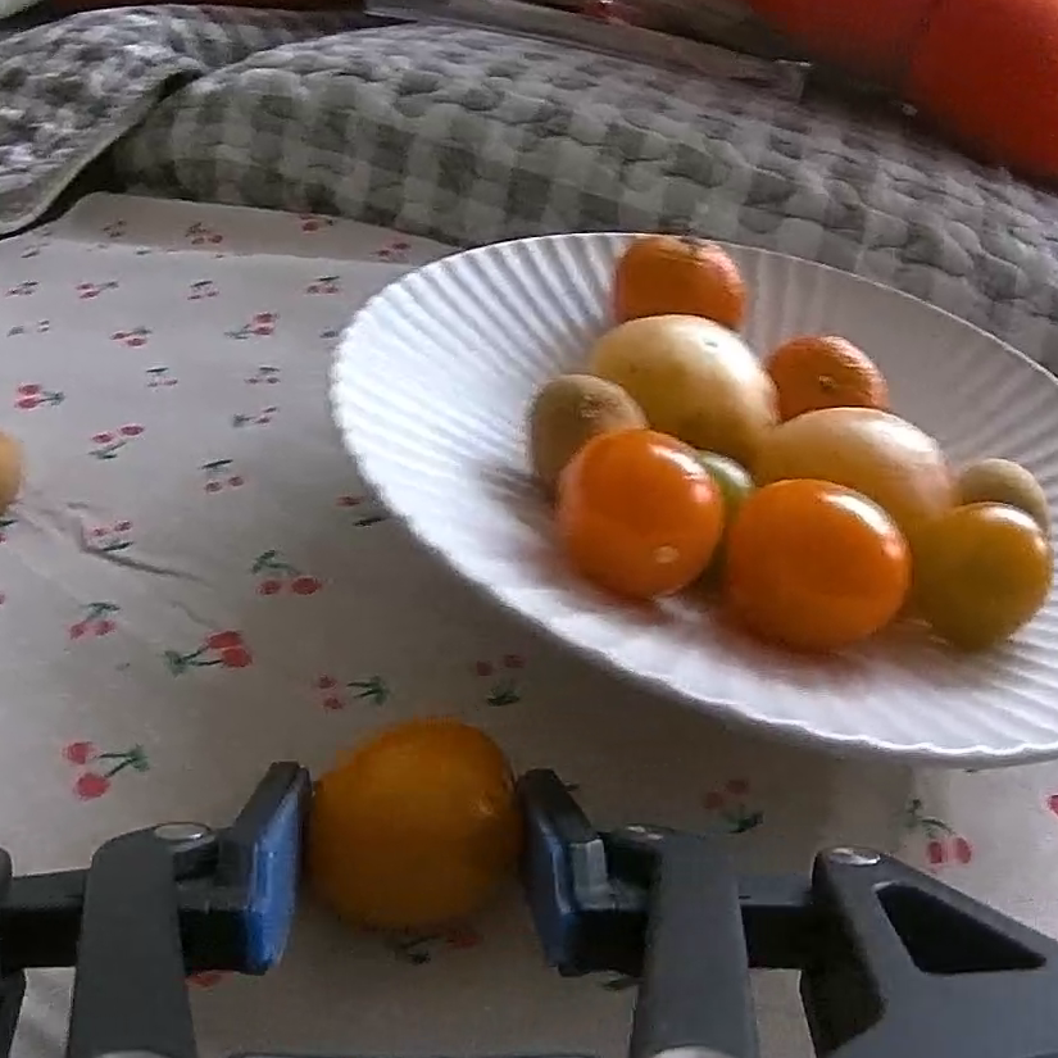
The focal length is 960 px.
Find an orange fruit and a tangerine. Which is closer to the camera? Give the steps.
Orange fruit: at (414, 817), depth ≈ 12.5 cm
Tangerine: at (663, 273), depth ≈ 24.5 cm
Compare the depths: 12.5 < 24.5
Closer to the camera: orange fruit
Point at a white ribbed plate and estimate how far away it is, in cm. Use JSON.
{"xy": [443, 361], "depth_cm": 23.3}
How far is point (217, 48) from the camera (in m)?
0.47
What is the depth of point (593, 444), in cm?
18.5
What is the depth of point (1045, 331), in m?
0.28
